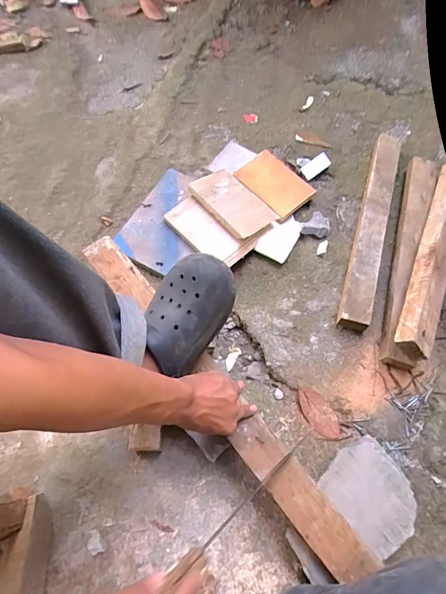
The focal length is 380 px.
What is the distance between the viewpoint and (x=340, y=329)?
2.471 ft

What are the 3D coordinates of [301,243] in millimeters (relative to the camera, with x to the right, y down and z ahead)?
(175, -120, 838)

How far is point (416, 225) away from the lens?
81.3 centimetres

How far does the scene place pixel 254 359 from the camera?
2.508ft

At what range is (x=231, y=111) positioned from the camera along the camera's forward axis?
1046 mm

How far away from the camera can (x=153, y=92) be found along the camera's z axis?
1107mm

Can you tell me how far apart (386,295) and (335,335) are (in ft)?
0.477

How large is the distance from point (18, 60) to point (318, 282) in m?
1.161

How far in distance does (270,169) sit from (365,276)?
34.0cm

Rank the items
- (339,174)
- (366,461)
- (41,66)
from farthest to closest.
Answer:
(41,66) > (339,174) > (366,461)

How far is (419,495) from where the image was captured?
0.615m

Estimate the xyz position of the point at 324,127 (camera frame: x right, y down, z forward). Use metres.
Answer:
(0.275, -0.460, 1.018)

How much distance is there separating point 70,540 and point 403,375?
638mm

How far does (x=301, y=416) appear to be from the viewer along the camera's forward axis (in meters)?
0.687

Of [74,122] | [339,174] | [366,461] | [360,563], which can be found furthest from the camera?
[74,122]

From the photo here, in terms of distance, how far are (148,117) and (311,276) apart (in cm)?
63.3

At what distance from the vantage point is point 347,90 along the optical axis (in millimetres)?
1075

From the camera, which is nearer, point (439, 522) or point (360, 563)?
point (360, 563)

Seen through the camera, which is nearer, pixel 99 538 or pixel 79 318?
pixel 79 318

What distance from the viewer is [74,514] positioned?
61.5cm

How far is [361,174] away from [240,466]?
2.397 feet

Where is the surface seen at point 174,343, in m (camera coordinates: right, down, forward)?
(-0.067, 0.064, 0.521)

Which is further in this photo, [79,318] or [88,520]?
[88,520]
